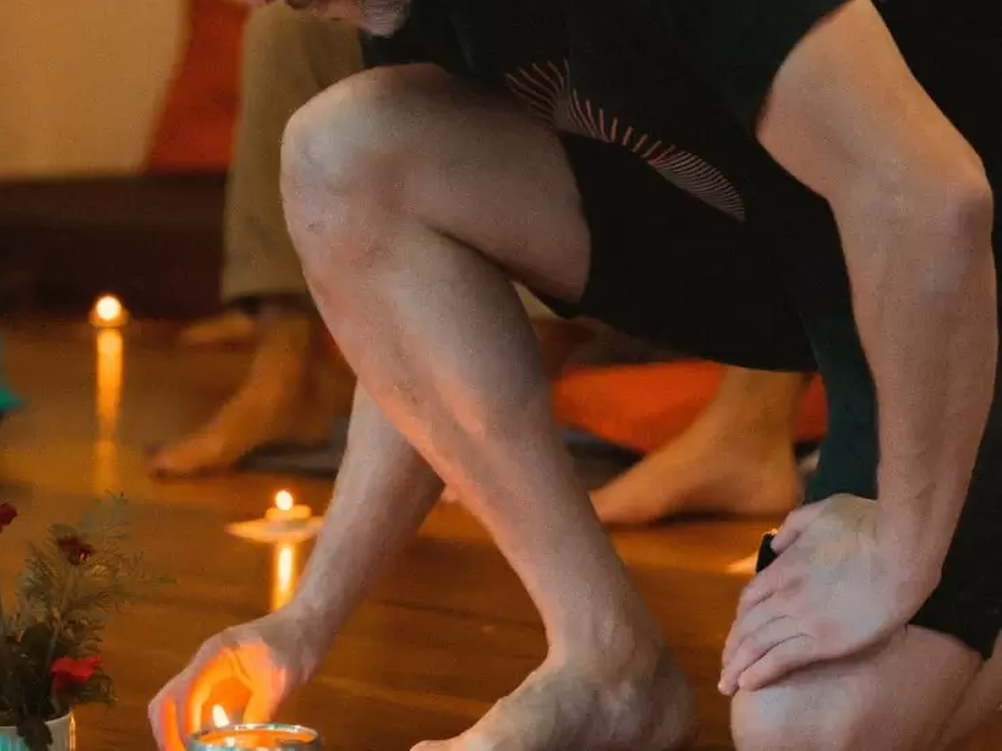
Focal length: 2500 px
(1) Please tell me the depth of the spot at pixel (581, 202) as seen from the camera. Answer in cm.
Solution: The camera is 273.7 cm from the spot at pixel (581, 202).
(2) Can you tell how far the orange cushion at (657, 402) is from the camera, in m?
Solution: Close to 3.847 m.
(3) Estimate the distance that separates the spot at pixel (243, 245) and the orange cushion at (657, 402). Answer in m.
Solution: Close to 0.739 m.
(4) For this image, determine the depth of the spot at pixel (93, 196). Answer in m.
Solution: About 5.702 m from the camera.
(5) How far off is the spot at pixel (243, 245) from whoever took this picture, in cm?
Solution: The depth is 409.5 cm.
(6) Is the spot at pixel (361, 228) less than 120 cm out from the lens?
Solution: No.
